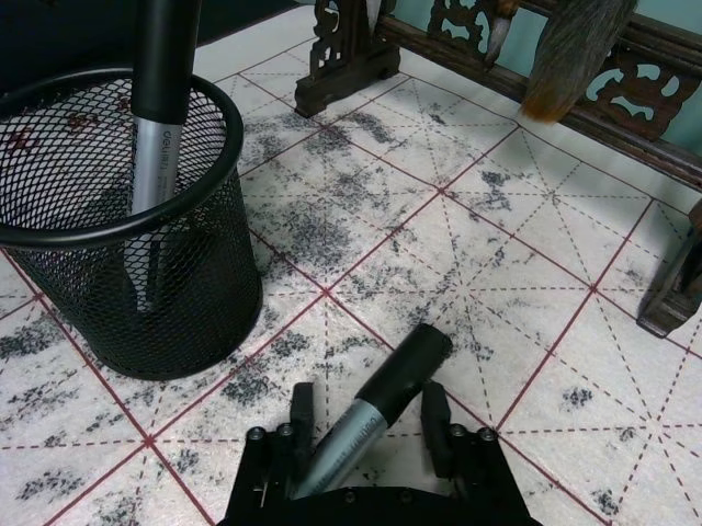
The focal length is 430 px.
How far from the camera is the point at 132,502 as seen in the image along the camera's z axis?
15.9 cm

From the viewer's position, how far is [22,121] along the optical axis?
0.16 meters

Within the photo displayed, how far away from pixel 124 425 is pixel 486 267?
0.614 ft

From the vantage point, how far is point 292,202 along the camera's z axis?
0.26 meters

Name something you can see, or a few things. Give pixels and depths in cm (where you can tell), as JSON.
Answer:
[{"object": "marker", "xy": [380, 404], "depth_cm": 17.2}, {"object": "black mesh pen holder", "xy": [133, 285]}]

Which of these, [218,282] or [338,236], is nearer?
[218,282]

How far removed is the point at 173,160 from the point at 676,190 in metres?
0.31

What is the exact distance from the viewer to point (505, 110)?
0.33 m

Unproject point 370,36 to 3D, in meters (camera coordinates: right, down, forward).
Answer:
(0.014, -0.146, 0.278)

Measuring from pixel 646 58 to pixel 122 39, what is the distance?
384 millimetres

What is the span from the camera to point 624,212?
0.872ft

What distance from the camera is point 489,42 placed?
23.3 centimetres

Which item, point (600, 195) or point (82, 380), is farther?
point (600, 195)

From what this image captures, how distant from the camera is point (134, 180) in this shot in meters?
0.16

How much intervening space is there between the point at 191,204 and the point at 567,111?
189mm

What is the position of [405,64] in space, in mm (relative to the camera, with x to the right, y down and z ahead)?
(48, -167, 361)

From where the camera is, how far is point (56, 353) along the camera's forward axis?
193 millimetres

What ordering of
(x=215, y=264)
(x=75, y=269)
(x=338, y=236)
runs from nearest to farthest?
1. (x=75, y=269)
2. (x=215, y=264)
3. (x=338, y=236)
